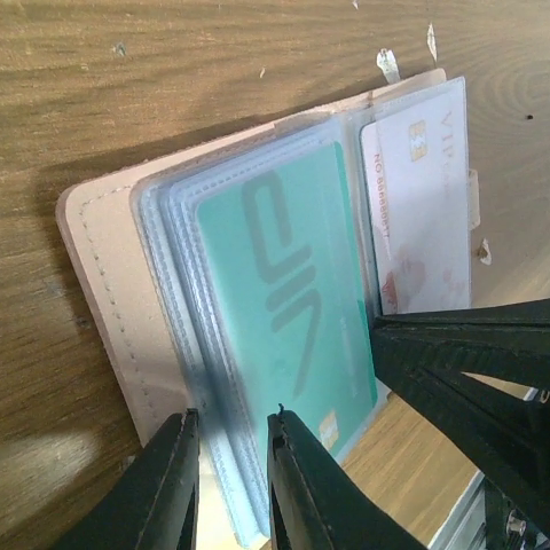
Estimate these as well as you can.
**Question:** Suppose the image is mirrored across its horizontal midline. Is the white card seen at <416, 148> then left or right of centre?
**Answer:** Right

**Question:** Which of the white card seen at <416, 148> or the teal card seen at <275, 229> would come nearer the other if slid leftward in the camera's view?
**Answer:** The white card

